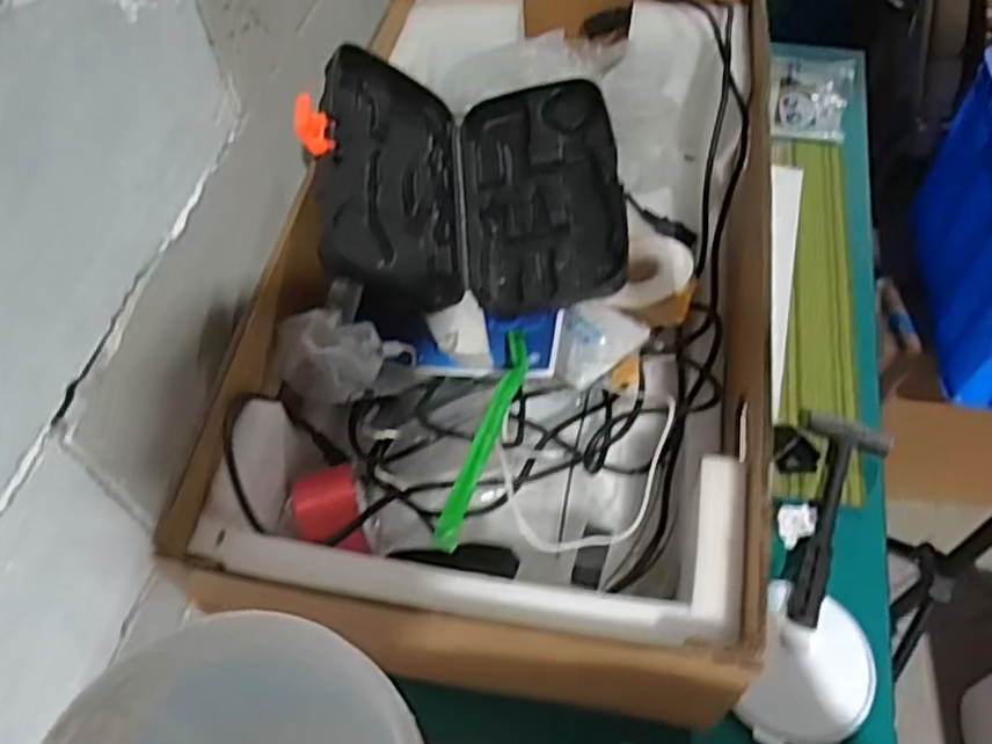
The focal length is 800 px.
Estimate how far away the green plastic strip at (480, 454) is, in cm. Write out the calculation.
Edge pixels: (524, 334), (442, 551)
Actual span parallel to the image plane: about 17.4 cm
Span in the image = sqrt((524 - 442)^2 + (551 - 334)^2) = 232 px
Distance = focal length * actual span / span in the image = 800 * 17.4 / 232 = 60.0 cm
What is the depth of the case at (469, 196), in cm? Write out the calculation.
Edge pixels: (314, 185), (621, 185)
Actual span parallel to the image plane: about 27.4 cm
Span in the image = 621 - 314 = 307 px
Distance = focal length * actual span / span in the image = 800 * 27.4 / 307 = 71.4 cm
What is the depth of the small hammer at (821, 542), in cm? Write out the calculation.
Edge pixels: (867, 426), (789, 619)
Actual span parallel to the image plane: about 18.0 cm
Span in the image = sqrt((867 - 789)^2 + (619 - 426)^2) = 208 px
Distance = focal length * actual span / span in the image = 800 * 18.0 / 208 = 69.2 cm
